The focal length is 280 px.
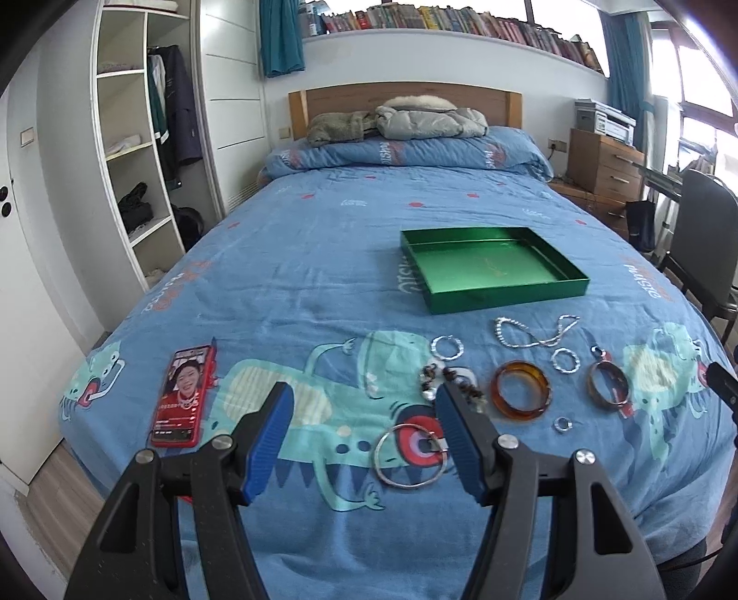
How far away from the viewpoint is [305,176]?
1.23m

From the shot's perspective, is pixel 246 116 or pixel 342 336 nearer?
pixel 342 336

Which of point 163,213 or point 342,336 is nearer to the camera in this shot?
point 342,336

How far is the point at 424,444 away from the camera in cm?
25.1

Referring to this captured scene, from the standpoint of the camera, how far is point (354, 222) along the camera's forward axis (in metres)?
0.67

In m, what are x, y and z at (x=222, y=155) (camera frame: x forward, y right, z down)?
(1.234, -0.783, -0.850)

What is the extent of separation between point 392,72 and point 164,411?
2.04 meters

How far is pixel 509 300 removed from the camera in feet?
1.24

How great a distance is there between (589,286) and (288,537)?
592 mm

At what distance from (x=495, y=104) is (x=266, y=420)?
2.08 metres

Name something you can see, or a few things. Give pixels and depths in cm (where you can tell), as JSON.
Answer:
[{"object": "red-cased phone", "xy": [182, 402], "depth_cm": 29.6}, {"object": "dark beaded bracelet", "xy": [470, 391]}, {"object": "thin silver hoop bangle", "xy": [411, 456]}]

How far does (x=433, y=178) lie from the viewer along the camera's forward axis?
1.04 metres

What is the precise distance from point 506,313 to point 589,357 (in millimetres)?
141

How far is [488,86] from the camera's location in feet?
4.29

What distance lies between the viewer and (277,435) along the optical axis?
9.4 centimetres

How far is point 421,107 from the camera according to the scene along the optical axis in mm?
1215

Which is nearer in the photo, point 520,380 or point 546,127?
point 520,380

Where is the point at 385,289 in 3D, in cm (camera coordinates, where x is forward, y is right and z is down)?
(43.2, 3.1, -3.3)
